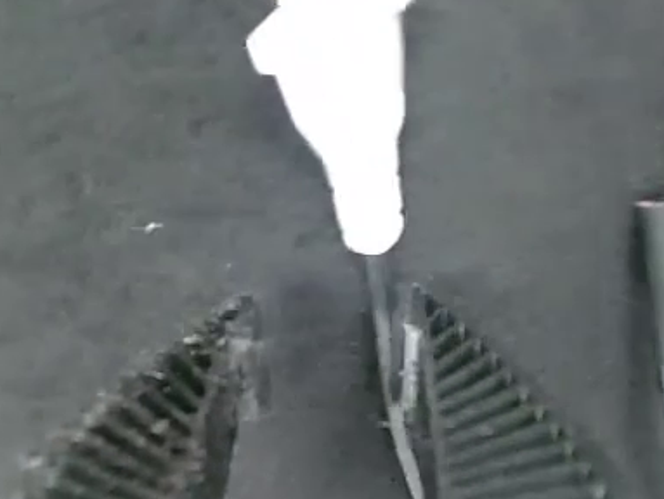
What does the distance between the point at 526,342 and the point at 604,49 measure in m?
0.053

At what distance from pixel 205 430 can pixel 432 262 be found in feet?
0.170

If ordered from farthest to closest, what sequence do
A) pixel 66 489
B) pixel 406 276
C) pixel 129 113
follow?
pixel 406 276, pixel 129 113, pixel 66 489

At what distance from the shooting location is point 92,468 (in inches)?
3.60

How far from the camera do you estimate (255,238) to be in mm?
126

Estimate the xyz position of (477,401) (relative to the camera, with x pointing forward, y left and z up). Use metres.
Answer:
(0.103, -0.019, -0.019)

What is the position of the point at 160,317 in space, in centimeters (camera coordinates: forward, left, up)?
(12.9, 2.8, -1.1)

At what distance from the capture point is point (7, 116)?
0.364 ft

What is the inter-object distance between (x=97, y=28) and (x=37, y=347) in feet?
0.172

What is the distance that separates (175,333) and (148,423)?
0.033m

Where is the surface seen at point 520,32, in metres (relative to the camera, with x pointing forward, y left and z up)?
(0.119, -0.029, 0.033)

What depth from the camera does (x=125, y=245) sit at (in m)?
0.122

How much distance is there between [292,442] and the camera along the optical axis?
0.145 m

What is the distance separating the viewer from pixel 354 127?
12.0 centimetres

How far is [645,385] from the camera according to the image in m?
0.154

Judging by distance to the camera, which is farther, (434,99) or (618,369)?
(618,369)

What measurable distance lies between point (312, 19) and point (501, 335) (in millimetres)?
66

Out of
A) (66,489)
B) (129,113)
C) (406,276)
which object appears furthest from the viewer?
(406,276)

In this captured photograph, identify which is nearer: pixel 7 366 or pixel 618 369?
pixel 7 366

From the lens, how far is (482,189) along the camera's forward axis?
0.130 meters

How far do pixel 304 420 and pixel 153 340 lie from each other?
0.032m

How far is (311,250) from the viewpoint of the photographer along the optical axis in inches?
5.06
